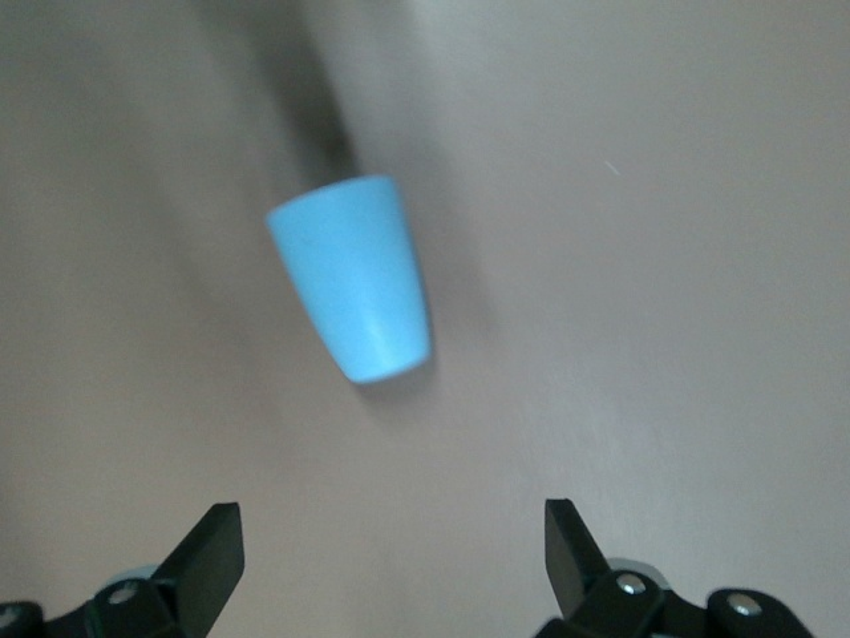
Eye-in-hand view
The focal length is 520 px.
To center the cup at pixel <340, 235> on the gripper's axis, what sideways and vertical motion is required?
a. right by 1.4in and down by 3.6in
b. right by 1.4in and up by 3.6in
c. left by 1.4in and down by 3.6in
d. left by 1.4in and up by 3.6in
d
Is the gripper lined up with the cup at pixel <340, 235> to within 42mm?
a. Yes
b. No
b
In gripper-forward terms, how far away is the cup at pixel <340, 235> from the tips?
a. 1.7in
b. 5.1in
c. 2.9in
b
